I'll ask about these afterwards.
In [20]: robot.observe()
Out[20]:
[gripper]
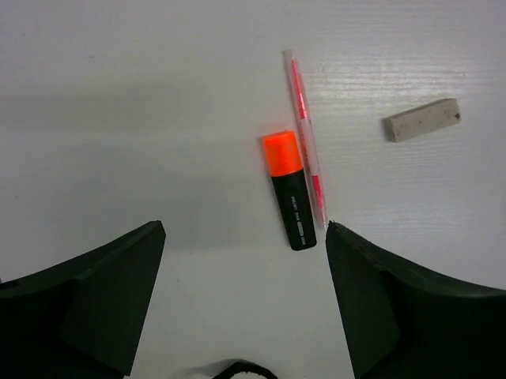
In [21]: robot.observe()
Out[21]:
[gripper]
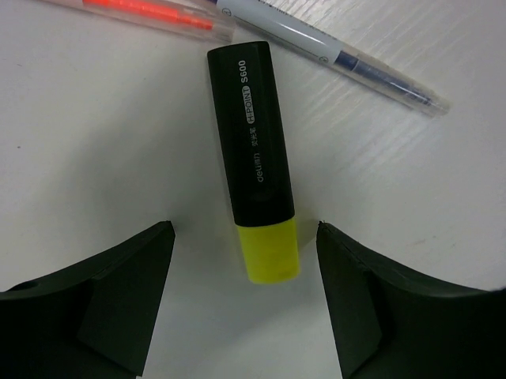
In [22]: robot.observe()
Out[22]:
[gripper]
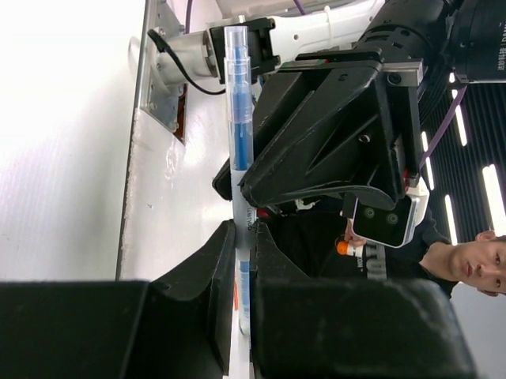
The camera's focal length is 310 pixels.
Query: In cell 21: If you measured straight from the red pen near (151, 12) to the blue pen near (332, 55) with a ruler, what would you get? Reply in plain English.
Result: It's about 7.2 cm.
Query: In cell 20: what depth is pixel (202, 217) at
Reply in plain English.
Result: It's roughly 27.8 cm from the lens.
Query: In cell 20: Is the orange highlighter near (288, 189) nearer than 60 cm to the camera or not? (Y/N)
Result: Y.
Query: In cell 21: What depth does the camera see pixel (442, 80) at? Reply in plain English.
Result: Somewhere near 12.9 cm.
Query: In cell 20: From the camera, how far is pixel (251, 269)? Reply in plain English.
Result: Close to 29.3 cm.
